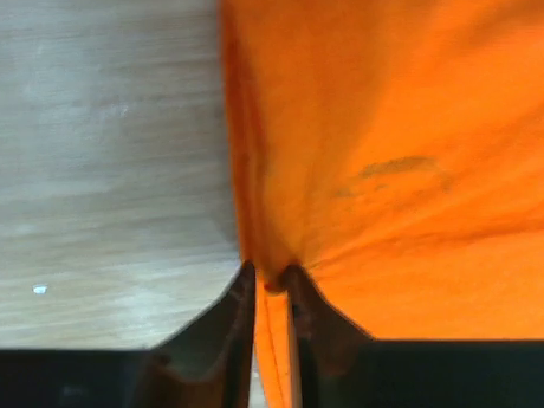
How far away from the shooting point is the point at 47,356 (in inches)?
1.32

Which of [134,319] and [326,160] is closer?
[326,160]

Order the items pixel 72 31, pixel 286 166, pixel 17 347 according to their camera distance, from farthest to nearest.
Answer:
pixel 17 347 → pixel 286 166 → pixel 72 31

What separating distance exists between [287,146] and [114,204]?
5.2 cm

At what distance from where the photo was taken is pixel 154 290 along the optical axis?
0.523 ft

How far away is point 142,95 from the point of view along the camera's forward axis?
4.46 inches

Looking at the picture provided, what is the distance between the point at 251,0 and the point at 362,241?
0.082m

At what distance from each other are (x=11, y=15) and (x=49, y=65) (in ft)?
0.039

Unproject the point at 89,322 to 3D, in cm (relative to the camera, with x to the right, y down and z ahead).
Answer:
(-6.5, 4.2, 16.6)

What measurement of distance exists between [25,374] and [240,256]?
12.1 centimetres

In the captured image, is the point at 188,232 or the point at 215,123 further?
the point at 188,232

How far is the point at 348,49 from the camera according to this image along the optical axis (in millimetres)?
109

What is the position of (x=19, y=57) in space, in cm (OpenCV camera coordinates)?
(-5.6, -3.2, 10.4)

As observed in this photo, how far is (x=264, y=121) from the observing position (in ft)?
0.392

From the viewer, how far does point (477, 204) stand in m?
0.146

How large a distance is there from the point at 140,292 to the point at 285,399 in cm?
9.6

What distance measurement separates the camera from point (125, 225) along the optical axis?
139 mm

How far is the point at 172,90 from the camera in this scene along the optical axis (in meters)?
0.113

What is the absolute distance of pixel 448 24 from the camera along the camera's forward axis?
0.107 meters

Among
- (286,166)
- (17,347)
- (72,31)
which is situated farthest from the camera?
(17,347)

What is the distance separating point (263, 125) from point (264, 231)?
0.036m

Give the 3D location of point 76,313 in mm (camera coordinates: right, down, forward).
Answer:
(-68, 38, 163)

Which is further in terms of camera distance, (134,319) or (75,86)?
(134,319)
